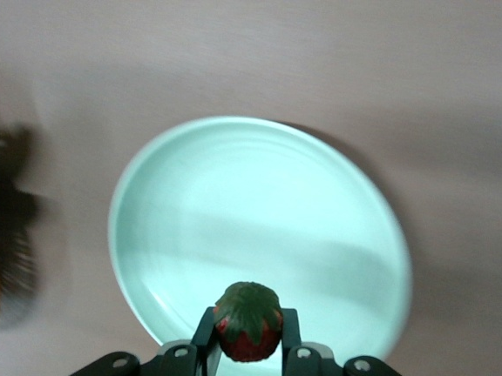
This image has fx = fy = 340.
<question>What's nearer the camera in this picture, the strawberry or the plate?</question>
<answer>The strawberry.</answer>
<question>Quick one: is the strawberry under 40 millimetres wide? True or false?</question>
<answer>True.</answer>
<question>If you stretched a string from the strawberry at (248, 323) straight to the plate at (191, 218), how long would it be (millimeters)? No need to be exact. Say it as you would aloud.</question>
<answer>One hundred twenty-three millimetres.</answer>
